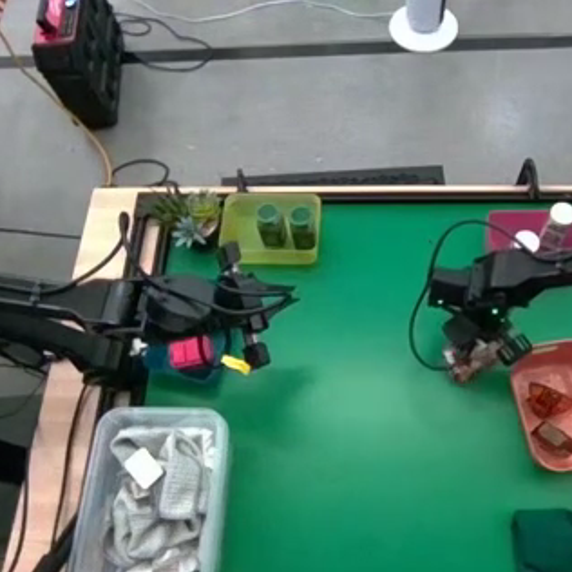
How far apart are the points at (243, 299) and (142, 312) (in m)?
0.12
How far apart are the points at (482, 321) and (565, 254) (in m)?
0.21
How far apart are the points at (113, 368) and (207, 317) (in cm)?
24.3
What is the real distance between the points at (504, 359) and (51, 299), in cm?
66.6
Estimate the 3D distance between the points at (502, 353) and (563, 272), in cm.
24.2
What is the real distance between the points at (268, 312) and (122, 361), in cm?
28.7
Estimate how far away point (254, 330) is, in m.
0.80
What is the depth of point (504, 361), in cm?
94.8
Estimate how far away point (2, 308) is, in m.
0.71
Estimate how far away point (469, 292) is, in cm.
84.9
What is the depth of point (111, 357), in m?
0.90
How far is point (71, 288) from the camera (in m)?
0.73
